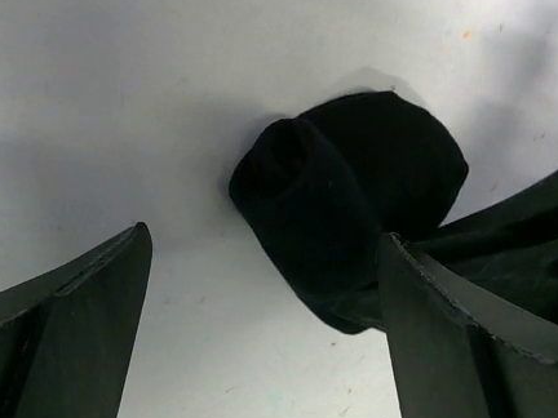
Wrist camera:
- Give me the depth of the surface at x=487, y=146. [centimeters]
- 25.0 centimeters, roughly.
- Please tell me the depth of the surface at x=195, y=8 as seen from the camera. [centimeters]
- 14.6 centimeters.
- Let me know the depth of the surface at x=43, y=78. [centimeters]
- The camera is 13.3 centimeters from the surface at x=43, y=78.
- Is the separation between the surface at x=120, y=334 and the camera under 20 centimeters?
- Yes.
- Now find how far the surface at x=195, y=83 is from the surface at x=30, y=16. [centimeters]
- Around 4.9 centimeters.
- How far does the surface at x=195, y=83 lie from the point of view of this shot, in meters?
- The depth is 0.156 meters.
